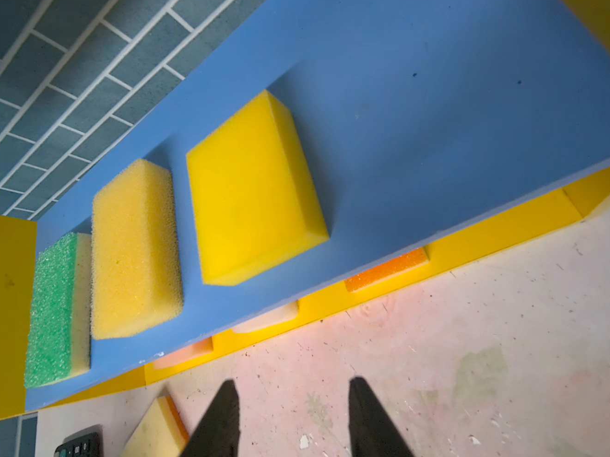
Prompt: If a tool sits on the left side of the bright yellow sponge at column 138, row 284 in the camera's view and pushes it sideways, will the bright yellow sponge at column 138, row 284 move away from the gripper?
Response: No.

Prompt: If this photo were mirrored left to right, would the green sponge at column 57, row 355 end up on the right half?
Response: Yes.

Prompt: Suppose the left side of the image were blacked out. Would the bright yellow sponge at column 138, row 284 be hidden?
Response: Yes.

